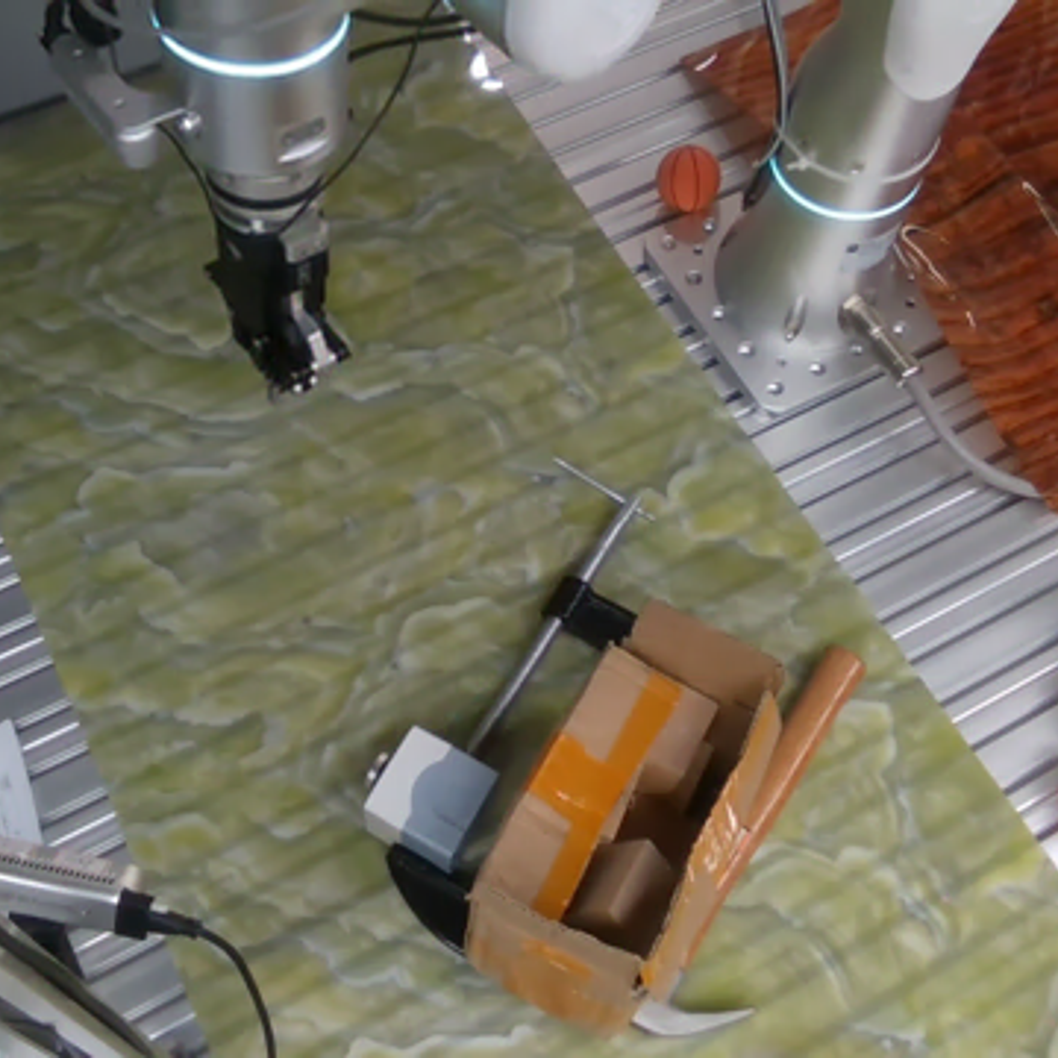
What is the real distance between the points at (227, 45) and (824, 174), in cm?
53.7
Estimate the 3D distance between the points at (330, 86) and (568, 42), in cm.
14.6
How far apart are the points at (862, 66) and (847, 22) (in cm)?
3.2
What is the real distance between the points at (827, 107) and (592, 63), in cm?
39.1
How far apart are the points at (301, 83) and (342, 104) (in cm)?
4.3
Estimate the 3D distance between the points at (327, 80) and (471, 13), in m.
0.094
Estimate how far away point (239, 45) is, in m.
0.673
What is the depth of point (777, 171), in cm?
109.5
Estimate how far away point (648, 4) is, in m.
0.666
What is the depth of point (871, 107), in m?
0.979
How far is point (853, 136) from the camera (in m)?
1.006
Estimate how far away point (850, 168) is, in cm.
103.3
